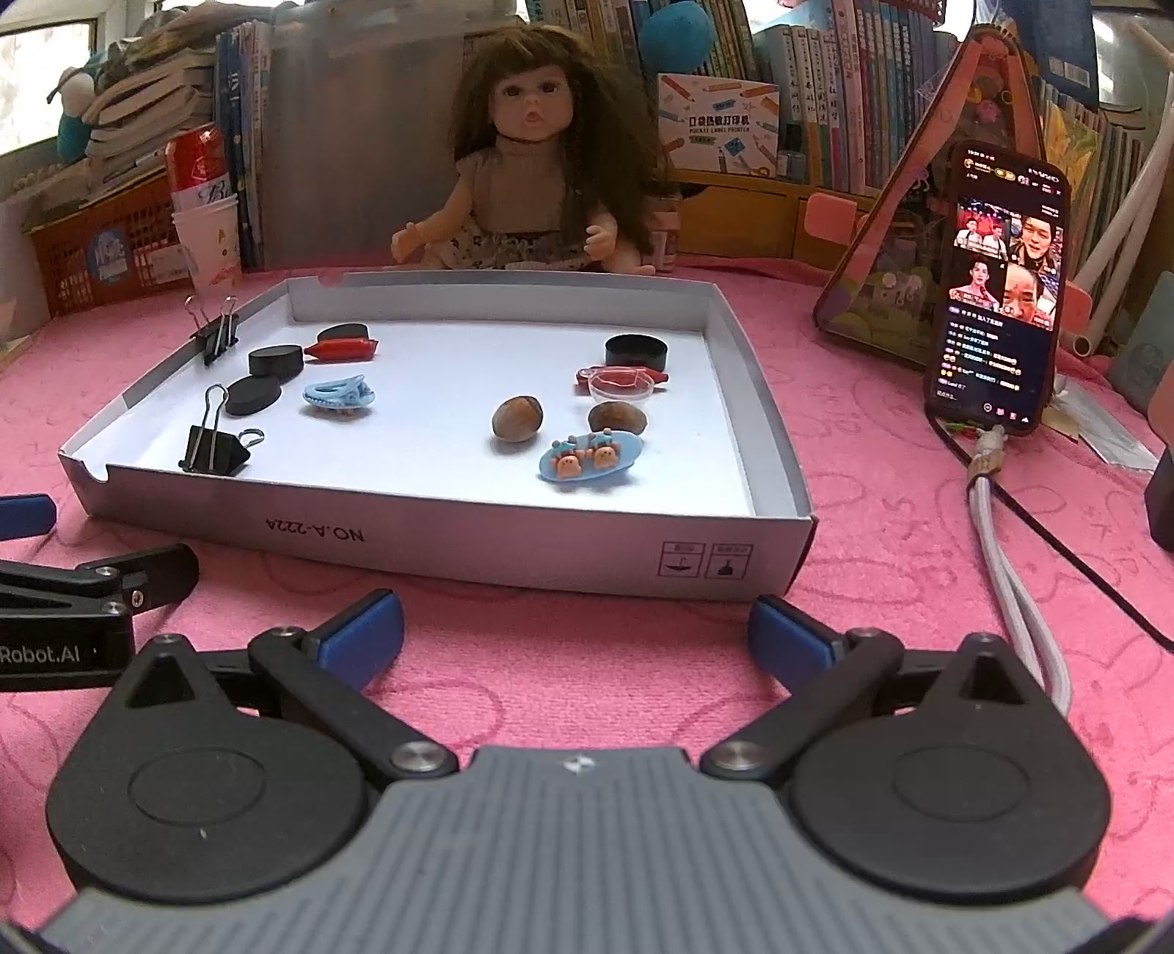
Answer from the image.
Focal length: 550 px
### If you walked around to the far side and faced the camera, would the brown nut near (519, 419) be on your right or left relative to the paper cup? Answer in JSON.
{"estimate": "left"}

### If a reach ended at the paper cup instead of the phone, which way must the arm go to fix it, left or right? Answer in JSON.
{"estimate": "right"}

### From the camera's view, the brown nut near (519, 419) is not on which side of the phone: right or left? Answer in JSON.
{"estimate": "right"}

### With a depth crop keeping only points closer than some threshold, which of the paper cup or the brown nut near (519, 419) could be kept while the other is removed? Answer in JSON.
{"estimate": "the brown nut"}

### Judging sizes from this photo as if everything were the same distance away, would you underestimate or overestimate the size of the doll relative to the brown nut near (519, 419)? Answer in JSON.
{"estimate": "underestimate"}

